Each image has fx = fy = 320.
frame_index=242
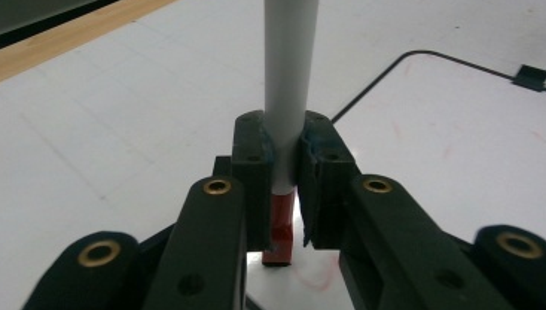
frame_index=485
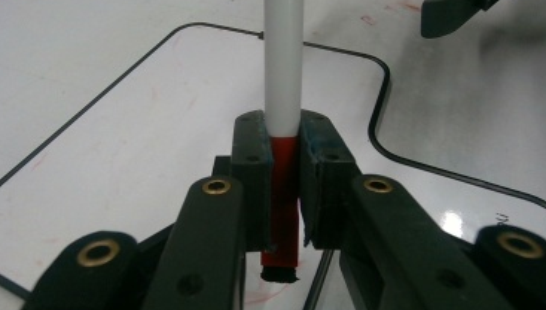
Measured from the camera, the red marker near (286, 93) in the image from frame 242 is 87 millimeters away.
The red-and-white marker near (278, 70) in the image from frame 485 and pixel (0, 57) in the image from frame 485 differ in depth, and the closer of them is the red-and-white marker near (278, 70) in the image from frame 485.
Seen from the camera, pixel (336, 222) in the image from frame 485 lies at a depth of 80 millimeters.
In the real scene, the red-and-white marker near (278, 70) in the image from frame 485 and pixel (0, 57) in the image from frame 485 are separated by 261 millimeters, point to point.
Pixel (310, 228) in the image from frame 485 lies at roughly 83 millimeters from the camera.
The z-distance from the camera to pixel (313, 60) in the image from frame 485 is 218 millimeters.
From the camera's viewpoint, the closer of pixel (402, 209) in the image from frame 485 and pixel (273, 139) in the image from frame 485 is pixel (402, 209) in the image from frame 485.
